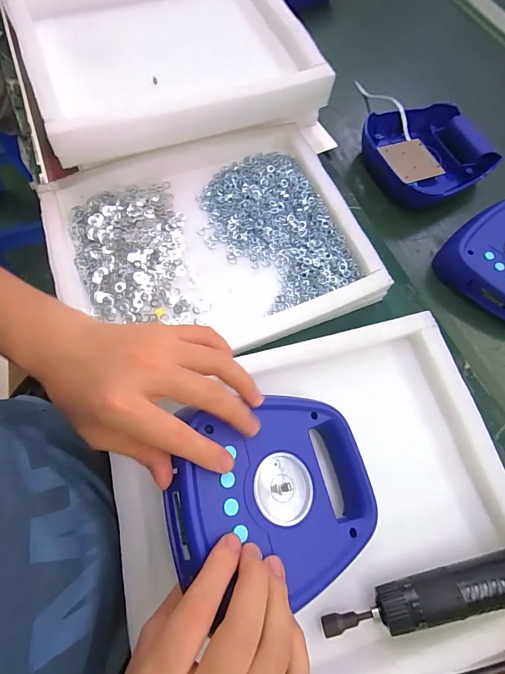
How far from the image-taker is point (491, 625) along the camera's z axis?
284 mm

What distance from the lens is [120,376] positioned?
8.96 inches

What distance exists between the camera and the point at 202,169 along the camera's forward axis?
18.82 inches

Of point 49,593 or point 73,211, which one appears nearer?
point 49,593

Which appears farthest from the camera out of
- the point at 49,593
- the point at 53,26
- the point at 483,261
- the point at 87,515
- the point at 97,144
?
the point at 53,26

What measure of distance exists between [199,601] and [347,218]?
0.41 metres

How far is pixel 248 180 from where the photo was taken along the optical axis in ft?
1.52

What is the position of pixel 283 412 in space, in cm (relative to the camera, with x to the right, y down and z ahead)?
(2.7, 6.5, 30.3)

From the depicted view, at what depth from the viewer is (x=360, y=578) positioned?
0.31 metres

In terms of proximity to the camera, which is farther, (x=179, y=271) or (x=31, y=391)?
(x=31, y=391)

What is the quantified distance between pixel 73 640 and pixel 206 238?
396mm

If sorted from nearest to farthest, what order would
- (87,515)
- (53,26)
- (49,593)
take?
1. (49,593)
2. (87,515)
3. (53,26)

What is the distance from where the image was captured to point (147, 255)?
1.396 ft

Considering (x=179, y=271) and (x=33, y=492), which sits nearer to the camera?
(x=33, y=492)

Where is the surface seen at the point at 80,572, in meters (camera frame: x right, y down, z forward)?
(-0.135, 0.185, 0.279)

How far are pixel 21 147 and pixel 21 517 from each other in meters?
0.50

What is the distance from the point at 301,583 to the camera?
248 millimetres

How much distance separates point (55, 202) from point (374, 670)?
554 millimetres

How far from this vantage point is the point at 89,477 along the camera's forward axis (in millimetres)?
331

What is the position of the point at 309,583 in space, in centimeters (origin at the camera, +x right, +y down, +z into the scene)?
(4.0, 17.5, 25.0)

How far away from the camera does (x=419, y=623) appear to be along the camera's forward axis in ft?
0.91

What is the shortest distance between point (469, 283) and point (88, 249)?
0.47m

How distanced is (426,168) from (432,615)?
0.54m
